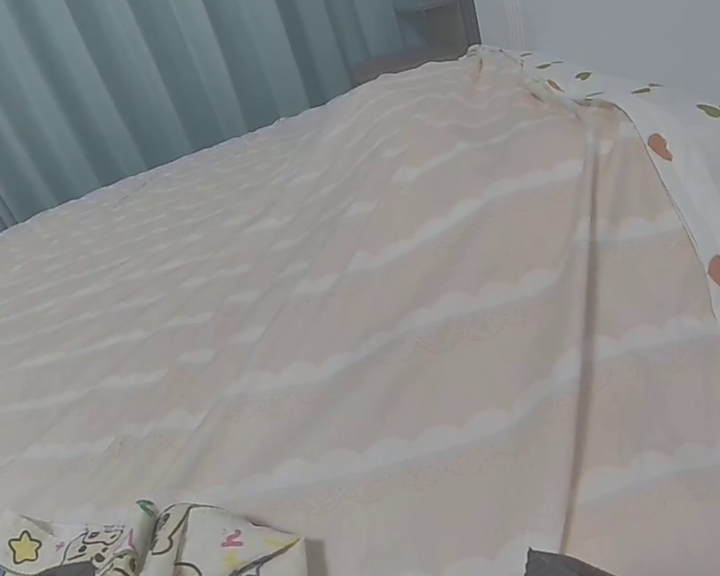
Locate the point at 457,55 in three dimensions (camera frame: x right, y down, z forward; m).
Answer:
(0.277, -0.634, 1.207)

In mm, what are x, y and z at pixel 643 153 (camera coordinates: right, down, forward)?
(213, -102, 318)

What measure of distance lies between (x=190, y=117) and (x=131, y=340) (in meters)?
1.222

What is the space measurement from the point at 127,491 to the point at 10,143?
5.570 ft

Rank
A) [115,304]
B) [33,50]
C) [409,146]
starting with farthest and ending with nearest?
[33,50] > [115,304] > [409,146]

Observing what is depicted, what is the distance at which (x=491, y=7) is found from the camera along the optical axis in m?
0.981

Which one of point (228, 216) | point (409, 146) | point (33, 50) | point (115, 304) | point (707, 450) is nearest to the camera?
point (707, 450)

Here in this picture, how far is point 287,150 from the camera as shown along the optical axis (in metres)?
0.872

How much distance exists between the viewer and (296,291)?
377 millimetres

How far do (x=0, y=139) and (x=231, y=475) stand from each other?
177.0cm

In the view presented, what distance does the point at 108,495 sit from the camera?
0.922 feet

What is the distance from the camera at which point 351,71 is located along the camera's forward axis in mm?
1518

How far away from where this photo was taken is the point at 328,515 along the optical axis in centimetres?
23.7

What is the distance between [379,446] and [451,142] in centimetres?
28.0

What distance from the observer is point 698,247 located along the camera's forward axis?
0.915 ft

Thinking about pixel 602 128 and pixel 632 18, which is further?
pixel 632 18

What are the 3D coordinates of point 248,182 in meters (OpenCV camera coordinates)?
(-0.191, -0.185, 0.785)

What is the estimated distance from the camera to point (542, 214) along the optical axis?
31.6 cm

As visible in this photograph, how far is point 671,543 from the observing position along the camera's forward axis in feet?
0.588

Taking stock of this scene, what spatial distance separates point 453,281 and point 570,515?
165 mm

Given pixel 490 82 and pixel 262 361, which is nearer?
pixel 262 361

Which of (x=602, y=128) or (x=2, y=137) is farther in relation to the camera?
(x=2, y=137)

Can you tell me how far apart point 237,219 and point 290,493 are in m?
0.472
